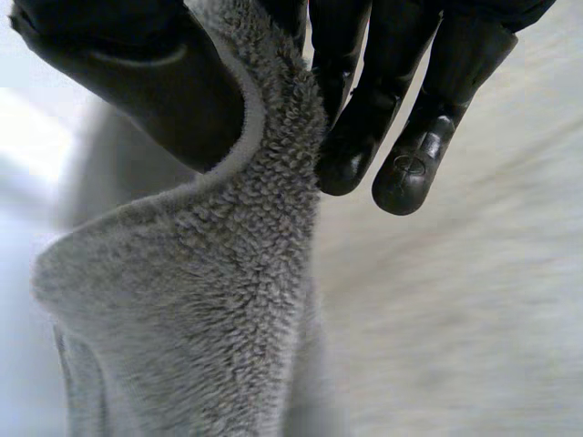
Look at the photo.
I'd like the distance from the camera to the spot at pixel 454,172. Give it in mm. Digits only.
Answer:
603
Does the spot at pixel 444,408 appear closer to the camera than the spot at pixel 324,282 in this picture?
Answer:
yes
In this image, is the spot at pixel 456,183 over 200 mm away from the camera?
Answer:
yes
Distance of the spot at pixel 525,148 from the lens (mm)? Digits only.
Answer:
577
